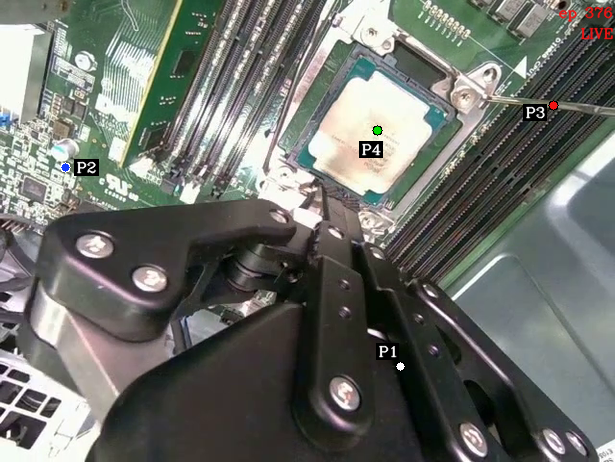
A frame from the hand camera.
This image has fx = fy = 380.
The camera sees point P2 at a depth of nineteen centimetres.
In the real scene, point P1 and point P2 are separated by nineteen centimetres, point to point.
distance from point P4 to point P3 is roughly seven centimetres
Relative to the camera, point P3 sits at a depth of sixteen centimetres.
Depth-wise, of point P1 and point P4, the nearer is point P1.
